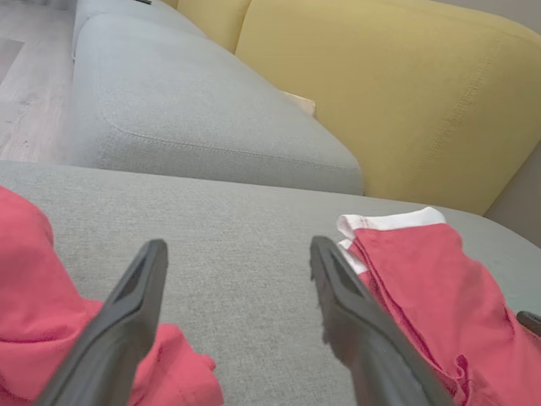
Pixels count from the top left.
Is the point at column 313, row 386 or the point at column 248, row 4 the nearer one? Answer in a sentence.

Comparing the point at column 313, row 386 with the point at column 248, row 4, the nearer to the camera is the point at column 313, row 386.

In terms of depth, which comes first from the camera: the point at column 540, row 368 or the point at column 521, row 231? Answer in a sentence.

Comparing how far the point at column 540, row 368 and the point at column 521, row 231 are from the camera, the nearer is the point at column 540, row 368.

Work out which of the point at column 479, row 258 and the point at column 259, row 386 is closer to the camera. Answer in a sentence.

Between the point at column 479, row 258 and the point at column 259, row 386, the one closer to the camera is the point at column 259, row 386.

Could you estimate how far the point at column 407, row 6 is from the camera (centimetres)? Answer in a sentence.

In camera coordinates, the point at column 407, row 6 has a depth of 87.1 cm.

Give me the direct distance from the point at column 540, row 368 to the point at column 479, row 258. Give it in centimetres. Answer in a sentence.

The real-world distance between the point at column 540, row 368 and the point at column 479, row 258 is approximately 23.1 cm.

